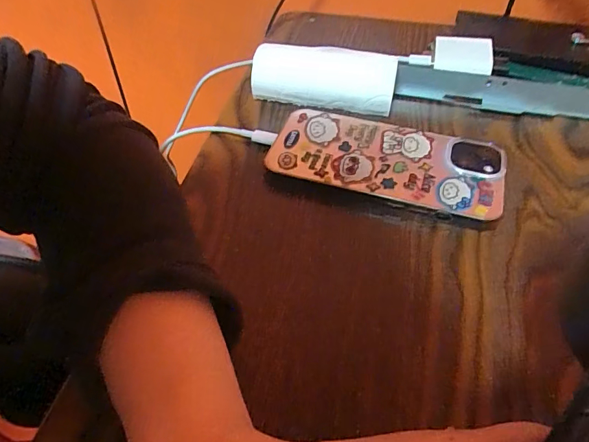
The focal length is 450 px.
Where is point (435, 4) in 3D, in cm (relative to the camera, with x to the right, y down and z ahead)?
(17.6, -27.0, 56.2)

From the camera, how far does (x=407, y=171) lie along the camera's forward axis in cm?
26.6

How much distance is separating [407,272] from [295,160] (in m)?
0.094

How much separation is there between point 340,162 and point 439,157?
60mm

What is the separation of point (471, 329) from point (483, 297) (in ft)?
0.063

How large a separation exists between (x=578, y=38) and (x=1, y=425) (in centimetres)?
52.8

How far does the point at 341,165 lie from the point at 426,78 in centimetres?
10.5

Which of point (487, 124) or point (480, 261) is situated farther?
point (487, 124)

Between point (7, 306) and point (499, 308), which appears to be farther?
point (7, 306)

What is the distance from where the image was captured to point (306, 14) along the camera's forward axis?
1.300 feet

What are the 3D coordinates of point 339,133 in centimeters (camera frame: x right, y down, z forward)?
(2.9, -5.6, 28.6)

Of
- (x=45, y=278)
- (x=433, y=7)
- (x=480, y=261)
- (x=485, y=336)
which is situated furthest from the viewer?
(x=433, y=7)

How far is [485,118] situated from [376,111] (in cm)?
7.9

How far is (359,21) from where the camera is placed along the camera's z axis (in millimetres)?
394

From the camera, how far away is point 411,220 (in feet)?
0.830

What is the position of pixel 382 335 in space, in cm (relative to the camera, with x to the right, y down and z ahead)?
(4.6, 5.9, 23.4)

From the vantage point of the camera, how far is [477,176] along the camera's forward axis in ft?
0.865

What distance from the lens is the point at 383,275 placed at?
0.246 m

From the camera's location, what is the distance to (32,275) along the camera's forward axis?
433 mm

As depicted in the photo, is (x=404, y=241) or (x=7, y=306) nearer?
(x=404, y=241)

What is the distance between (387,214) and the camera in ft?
0.844

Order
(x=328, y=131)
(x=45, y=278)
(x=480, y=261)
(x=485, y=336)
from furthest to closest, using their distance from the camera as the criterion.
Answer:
1. (x=45, y=278)
2. (x=328, y=131)
3. (x=480, y=261)
4. (x=485, y=336)
